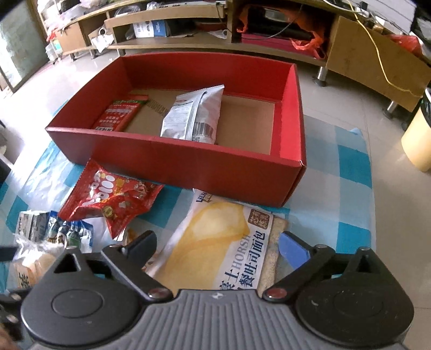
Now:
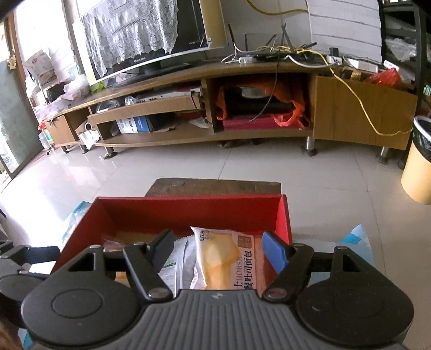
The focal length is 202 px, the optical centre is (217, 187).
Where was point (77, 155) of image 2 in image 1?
[86, 61]
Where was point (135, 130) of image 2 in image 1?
[151, 35]
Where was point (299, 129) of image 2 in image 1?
[314, 58]
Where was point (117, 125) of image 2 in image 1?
[134, 29]
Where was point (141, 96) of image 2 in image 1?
[164, 3]
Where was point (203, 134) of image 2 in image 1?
[220, 43]
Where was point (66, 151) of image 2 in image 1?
[74, 58]
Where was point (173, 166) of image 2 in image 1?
hidden
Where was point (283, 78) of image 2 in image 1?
[308, 11]
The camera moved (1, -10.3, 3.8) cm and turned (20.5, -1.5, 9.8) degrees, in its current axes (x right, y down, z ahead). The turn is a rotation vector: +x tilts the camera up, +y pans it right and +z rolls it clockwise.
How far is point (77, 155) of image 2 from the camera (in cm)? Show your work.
Match in image 1: (86, 61)
Lens distortion: too large to triangulate
Estimated depth ≈ 130.7 cm
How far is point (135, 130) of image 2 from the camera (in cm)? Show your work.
Match in image 1: (151, 35)
Lens distortion: too large to triangulate
Estimated depth ≈ 98.5 cm
